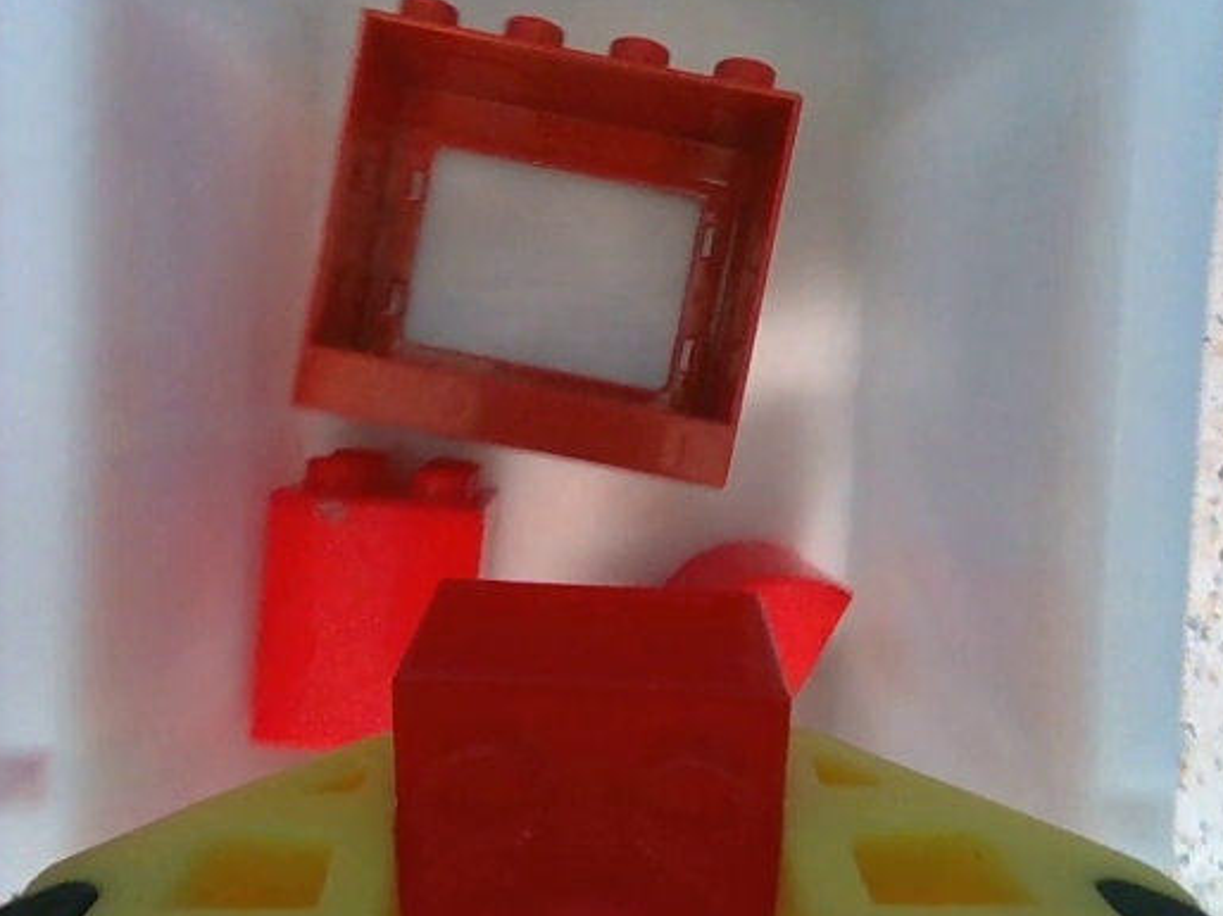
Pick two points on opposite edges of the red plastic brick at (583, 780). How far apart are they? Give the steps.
Actual size ≈ 2.9 cm
Edge pixels: (396, 780), (786, 780)
Apparent size = 786 - 396 = 390 px
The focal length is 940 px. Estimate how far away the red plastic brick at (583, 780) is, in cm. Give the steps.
Depth = focal length · actual size / apparent size = 940 · 2.9 / 390 = 7.0 cm
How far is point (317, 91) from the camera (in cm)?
16.2
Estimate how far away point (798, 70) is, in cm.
16.3
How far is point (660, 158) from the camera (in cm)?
16.0
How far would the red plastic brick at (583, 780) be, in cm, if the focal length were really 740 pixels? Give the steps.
Depth = focal length · actual size / apparent size = 740 · 2.9 / 390 = 5.5 cm
